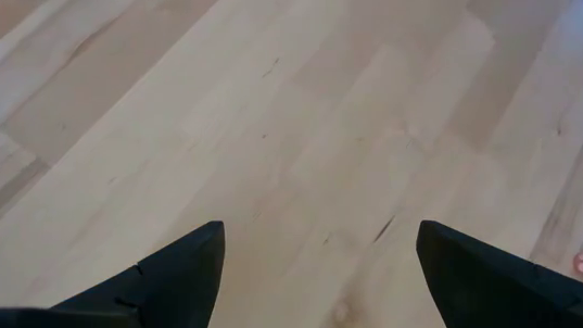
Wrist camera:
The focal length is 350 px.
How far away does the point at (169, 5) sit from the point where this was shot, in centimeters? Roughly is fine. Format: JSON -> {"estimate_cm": 30}
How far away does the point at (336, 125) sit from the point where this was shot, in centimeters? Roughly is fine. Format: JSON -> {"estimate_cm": 32}
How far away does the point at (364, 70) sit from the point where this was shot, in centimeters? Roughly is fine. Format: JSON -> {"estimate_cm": 34}
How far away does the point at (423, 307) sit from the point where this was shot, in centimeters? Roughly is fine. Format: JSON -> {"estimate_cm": 30}
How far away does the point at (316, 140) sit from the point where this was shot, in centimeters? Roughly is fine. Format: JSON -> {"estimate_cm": 31}
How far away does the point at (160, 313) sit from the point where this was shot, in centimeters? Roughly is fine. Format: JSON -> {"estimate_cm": 7}
